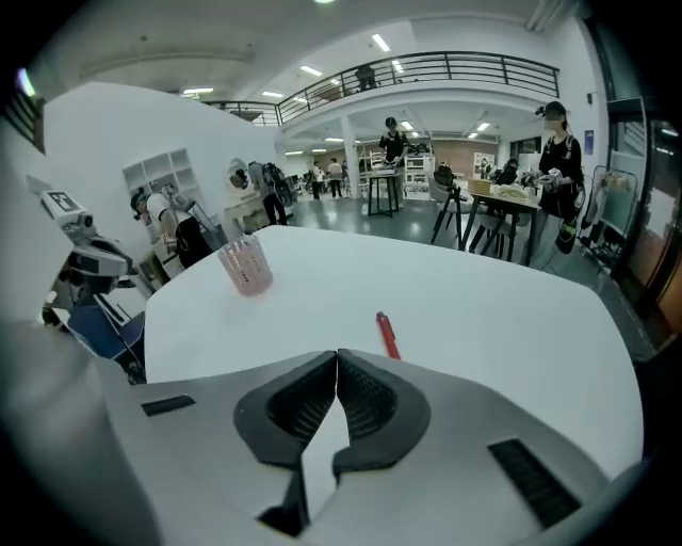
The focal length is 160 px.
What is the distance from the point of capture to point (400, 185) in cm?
279.2

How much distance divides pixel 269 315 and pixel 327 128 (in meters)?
5.55

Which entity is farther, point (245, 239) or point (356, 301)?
point (245, 239)

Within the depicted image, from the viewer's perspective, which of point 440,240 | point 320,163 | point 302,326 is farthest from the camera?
point 320,163

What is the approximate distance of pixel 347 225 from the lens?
275.5 cm

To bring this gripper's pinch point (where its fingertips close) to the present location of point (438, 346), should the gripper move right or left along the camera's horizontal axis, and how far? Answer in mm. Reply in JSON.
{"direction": "right", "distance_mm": 136}

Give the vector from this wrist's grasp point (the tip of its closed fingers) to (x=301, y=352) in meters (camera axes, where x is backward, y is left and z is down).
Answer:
(-0.096, 0.043, 0.057)

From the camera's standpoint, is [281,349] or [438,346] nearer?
[438,346]

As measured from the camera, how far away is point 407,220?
2.63 meters

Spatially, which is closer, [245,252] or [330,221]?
[245,252]

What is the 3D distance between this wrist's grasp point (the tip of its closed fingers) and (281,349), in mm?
138

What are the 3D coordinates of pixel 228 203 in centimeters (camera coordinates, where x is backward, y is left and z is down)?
(-244.7, 196.3, -122.1)

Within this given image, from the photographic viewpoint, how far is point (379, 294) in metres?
0.27

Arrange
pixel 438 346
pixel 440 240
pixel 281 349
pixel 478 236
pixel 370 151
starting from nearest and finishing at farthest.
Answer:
pixel 438 346
pixel 281 349
pixel 478 236
pixel 440 240
pixel 370 151

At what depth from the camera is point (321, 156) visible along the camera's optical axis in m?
4.49

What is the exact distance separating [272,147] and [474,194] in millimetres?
3982

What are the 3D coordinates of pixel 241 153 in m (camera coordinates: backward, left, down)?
(-2.434, 1.872, -2.289)

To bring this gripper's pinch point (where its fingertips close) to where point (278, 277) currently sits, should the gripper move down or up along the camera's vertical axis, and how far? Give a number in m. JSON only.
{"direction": "up", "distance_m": 0.038}

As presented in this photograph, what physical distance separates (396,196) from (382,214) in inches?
18.13

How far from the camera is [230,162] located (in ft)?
7.55

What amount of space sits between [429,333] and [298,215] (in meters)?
3.99

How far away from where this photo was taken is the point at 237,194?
255.4 centimetres

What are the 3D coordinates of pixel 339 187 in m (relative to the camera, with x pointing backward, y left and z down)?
(-4.615, -0.037, -2.575)

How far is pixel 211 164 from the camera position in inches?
78.70

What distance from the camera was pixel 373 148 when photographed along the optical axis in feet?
13.02

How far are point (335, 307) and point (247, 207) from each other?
3.08 meters

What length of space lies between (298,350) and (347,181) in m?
5.01
